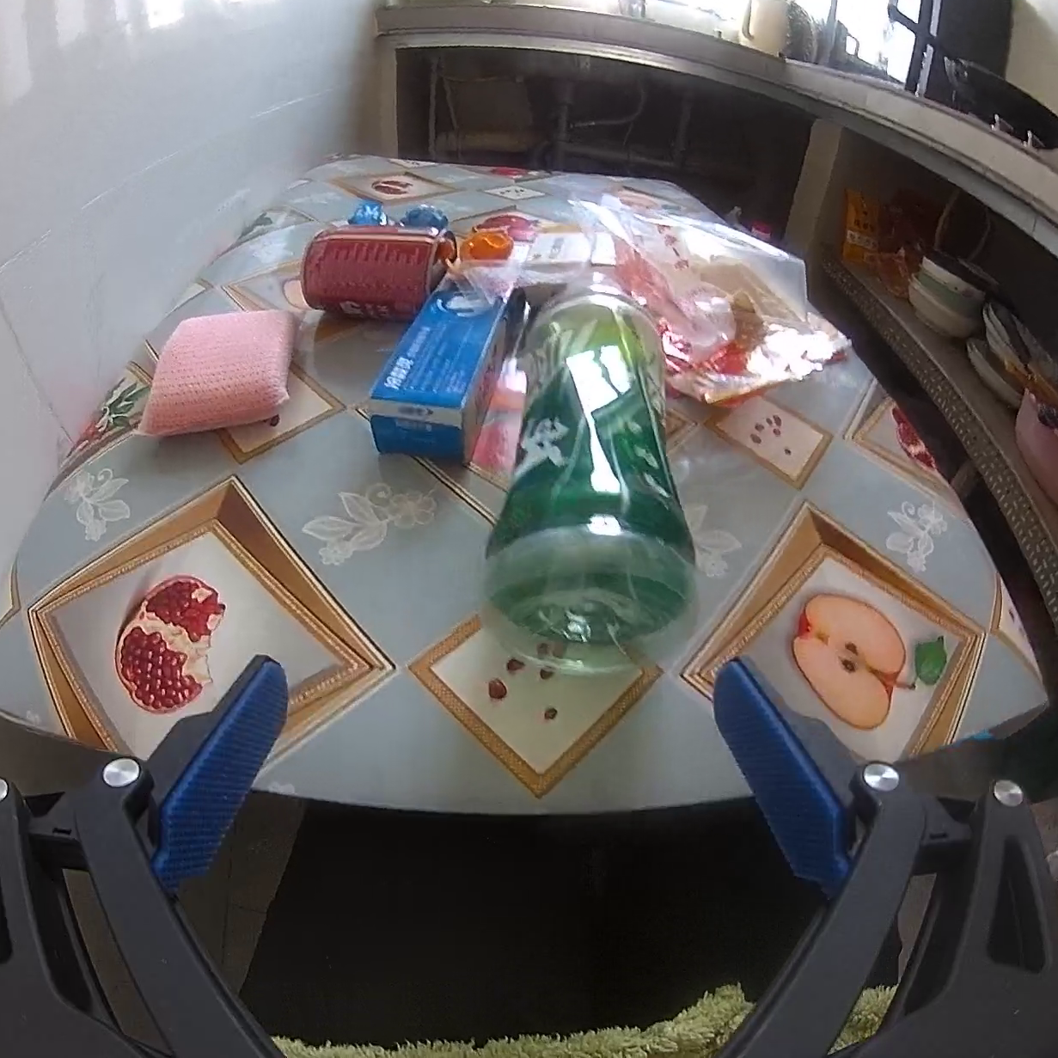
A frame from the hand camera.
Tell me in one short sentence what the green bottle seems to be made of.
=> The green bottle seems to be made of clear plastic.
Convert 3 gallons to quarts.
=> 12 quarts
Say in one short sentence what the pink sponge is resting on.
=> The pink sponge is resting on the table with the fruit-patterned cover.
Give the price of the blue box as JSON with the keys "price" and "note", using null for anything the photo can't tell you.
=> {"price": null, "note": "The photo can't show what the blue box cost."}
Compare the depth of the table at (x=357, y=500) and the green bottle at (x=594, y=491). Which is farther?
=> the table
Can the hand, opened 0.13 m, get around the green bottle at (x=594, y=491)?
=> yep
